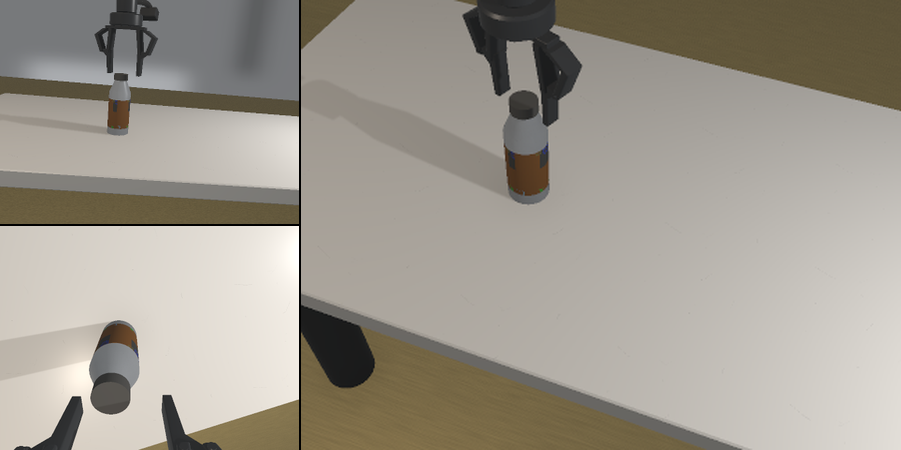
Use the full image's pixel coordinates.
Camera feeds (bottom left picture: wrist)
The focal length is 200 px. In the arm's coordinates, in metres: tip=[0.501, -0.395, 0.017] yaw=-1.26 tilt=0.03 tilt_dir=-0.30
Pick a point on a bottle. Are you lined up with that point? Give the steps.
Bottle: pixel (115, 367)
Spot straight below the gripper: (122, 403)
Offset right in the picture ≈ -0.006 m
Offset up in the picture ≈ 0.020 m
Picture right, in the arm's axes = (cos(yaw), sin(yaw)) = (cos(-1.26), sin(-1.26)) = (0.306, -0.952)
Picture up, in the arm's axes = (-sin(yaw), cos(yaw)) = (0.952, 0.306)
Move = offset right × picture right + offset up × picture up = -0.006 × (0.306, -0.952) + 0.020 × (0.952, 0.306) = (0.017, 0.012) m
Goal = tip + move = (0.501, -0.395) + (0.017, 0.012) = (0.518, -0.383) m
Distance to move = √(0.017² + 0.012²) = 0.021 m
Lined up (within 0.02 m)? 0.021 ≥ 0.02, so no
